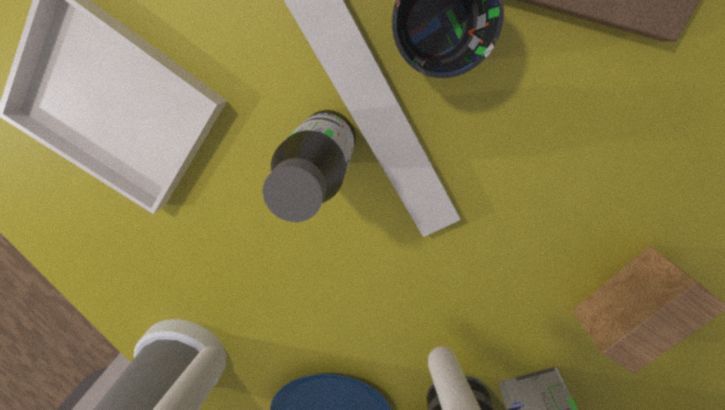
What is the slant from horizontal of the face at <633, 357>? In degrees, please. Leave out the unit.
0
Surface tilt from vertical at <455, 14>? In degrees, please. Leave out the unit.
90
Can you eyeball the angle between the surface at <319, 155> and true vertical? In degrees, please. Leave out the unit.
20
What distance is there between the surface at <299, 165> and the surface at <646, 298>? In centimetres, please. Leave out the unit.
28.9
